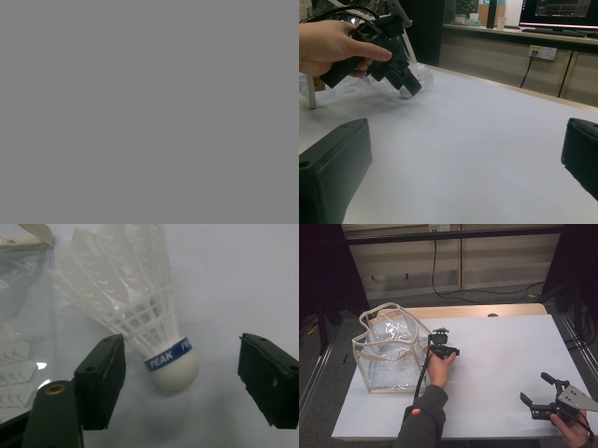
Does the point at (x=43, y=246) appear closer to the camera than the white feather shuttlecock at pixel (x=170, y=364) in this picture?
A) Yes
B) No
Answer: B) No
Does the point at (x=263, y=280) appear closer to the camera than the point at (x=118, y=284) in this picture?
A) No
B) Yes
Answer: A) No
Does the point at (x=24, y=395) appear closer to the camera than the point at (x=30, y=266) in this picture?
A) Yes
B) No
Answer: A) Yes
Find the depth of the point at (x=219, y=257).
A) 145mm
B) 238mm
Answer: A) 145mm
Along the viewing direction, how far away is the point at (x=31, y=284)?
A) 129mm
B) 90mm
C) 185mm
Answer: A) 129mm
